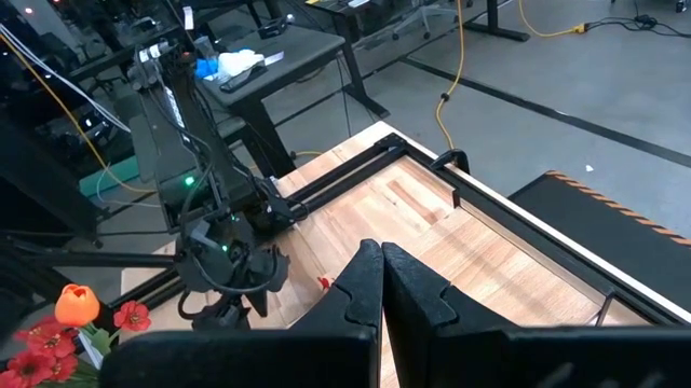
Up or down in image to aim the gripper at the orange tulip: down
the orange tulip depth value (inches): 13.1
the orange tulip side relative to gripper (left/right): left
